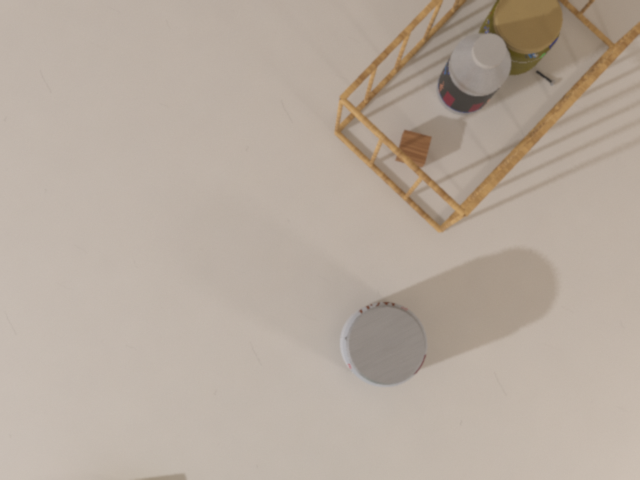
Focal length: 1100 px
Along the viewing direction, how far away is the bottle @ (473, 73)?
103.1 cm
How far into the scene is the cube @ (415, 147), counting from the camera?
113.6 cm
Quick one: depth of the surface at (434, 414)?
114.6 cm
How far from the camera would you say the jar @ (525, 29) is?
107.1 cm
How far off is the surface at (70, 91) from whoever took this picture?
116.6 cm
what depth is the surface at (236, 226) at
115.7 cm
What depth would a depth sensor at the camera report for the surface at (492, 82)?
104.1 cm
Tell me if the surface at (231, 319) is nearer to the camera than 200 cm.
Yes
